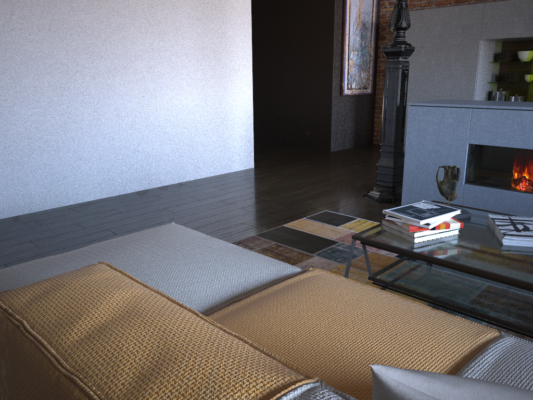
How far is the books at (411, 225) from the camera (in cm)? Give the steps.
Opposite edges: (385, 219), (458, 222)
Real span ≈ 31.1 cm
Apparent span = √((458 - 385)² + (222 - 219)²) = 73 px
Focal length ≈ 460 px
Distance = focal length × real span / apparent span = 460 × 31.1 / 73 = 196.0 cm
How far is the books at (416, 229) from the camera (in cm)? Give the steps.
Opposite edges: (383, 224), (463, 224)
Real span ≈ 34.2 cm
Apparent span = 463 - 383 = 80 px
Distance = focal length × real span / apparent span = 460 × 34.2 / 80 = 196.7 cm
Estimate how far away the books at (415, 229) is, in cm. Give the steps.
Opposite edges: (386, 220), (461, 221)
Real span ≈ 31.7 cm
Apparent span = √((461 - 386)² + (221 - 220)²) = 75 px
Distance = focal length × real span / apparent span = 460 × 31.7 / 75 = 194.4 cm
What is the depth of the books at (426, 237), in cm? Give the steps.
Opposite edges: (382, 229), (458, 232)
Real span ≈ 32.4 cm
Apparent span = √((458 - 382)² + (232 - 229)²) = 76 px
Distance = focal length × real span / apparent span = 460 × 32.4 / 76 = 196.1 cm
